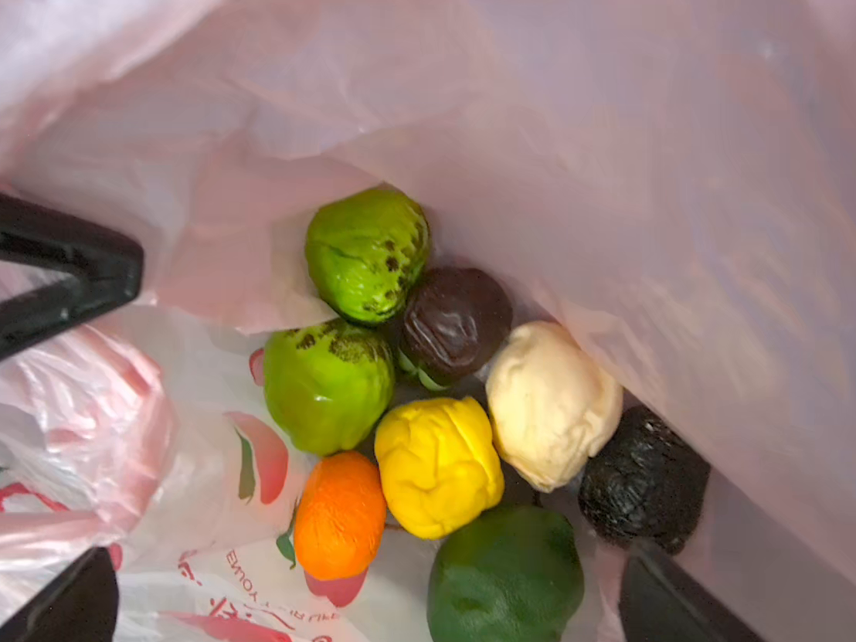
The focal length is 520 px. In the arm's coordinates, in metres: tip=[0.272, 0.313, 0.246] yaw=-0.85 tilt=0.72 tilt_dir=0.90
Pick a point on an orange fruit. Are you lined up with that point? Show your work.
Orange fruit: pixel (341, 505)
Going straight down, the gripper lands at: (410, 477)
Offset right in the picture ≈ -0.036 m
Offset up in the picture ≈ -0.014 m
Picture right, in the arm's axes = (cos(yaw), sin(yaw)) = (cos(-0.85), sin(-0.85)) = (0.660, -0.751)
Picture up, in the arm's axes = (-sin(yaw), cos(yaw)) = (0.751, 0.660)
Move = offset right × picture right + offset up × picture up = -0.036 × (0.660, -0.751) + (-0.014) × (0.751, 0.660) = (-0.034, 0.018) m
New position = tip + move = (0.272, 0.313) + (-0.034, 0.018) = (0.238, 0.331) m
Length of the move = √((-0.034)² + 0.018²) = 0.038 m
Lined up (within 0.02 m)? 0.038 ≥ 0.02, so no
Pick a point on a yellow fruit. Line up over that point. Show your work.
Yellow fruit: pixel (434, 438)
Going straight down, the gripper lands at: (410, 477)
Offset right in the picture ≈ 0.013 m
Offset up in the picture ≈ 0.018 m
Picture right, in the arm's axes = (cos(yaw), sin(yaw)) = (cos(-0.85), sin(-0.85)) = (0.660, -0.751)
Picture up, in the arm's axes = (-sin(yaw), cos(yaw)) = (0.751, 0.660)
Move = offset right × picture right + offset up × picture up = 0.013 × (0.660, -0.751) + 0.018 × (0.751, 0.660) = (0.022, 0.002) m
New position = tip + move = (0.272, 0.313) + (0.022, 0.002) = (0.294, 0.315) m
Length of the move = √(0.022² + 0.002²) = 0.022 m
Lined up to begin with (within 0.02 m)? 0.022 ≥ 0.02, so no
